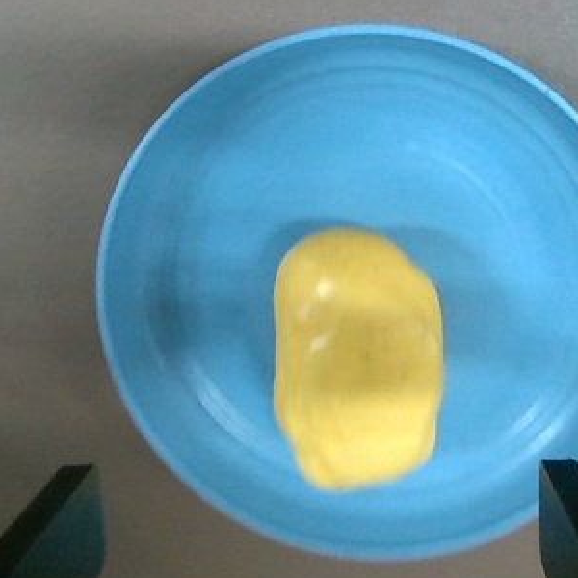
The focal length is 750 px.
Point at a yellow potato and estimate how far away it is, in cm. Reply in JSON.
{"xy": [359, 320], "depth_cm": 24.5}
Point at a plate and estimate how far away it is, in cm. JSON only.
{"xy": [411, 135], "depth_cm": 26.9}
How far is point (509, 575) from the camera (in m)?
0.31
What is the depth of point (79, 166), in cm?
28.9
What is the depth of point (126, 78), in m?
0.28
